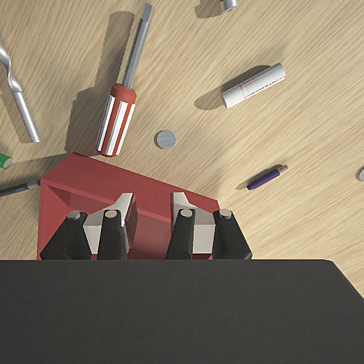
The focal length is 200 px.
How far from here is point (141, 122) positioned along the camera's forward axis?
0.633 feet

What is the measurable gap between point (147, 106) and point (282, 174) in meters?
0.163

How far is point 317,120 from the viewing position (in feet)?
0.660

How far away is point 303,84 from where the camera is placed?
7.26 inches

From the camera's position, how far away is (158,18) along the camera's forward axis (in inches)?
6.09

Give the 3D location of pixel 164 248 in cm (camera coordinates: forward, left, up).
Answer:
(27.8, 2.7, -9.6)

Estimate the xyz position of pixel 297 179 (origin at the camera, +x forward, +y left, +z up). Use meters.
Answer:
(0.233, -0.127, 0.002)

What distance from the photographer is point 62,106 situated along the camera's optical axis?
182 mm

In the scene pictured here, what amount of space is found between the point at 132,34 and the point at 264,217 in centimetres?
24.2

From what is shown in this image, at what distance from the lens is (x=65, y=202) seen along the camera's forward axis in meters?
0.219

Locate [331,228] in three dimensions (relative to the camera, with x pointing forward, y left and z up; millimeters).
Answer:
(272, -191, -61)

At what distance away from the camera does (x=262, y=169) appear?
0.225 metres

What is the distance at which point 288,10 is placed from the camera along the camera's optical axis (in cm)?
15.8

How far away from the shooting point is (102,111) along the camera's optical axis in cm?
18.6
